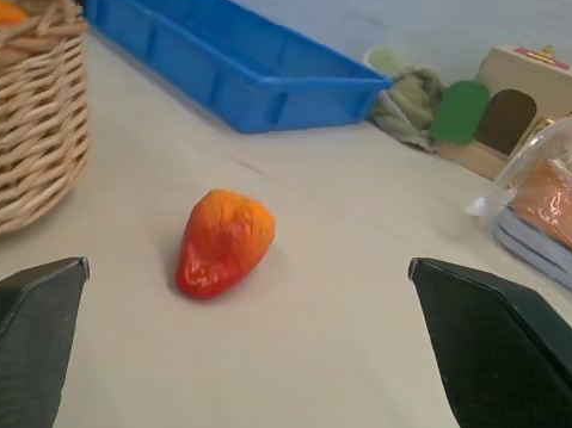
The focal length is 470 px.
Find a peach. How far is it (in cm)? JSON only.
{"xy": [225, 242], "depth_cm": 25.4}
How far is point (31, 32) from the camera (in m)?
0.20
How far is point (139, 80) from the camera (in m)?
0.52
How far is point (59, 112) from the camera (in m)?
0.24
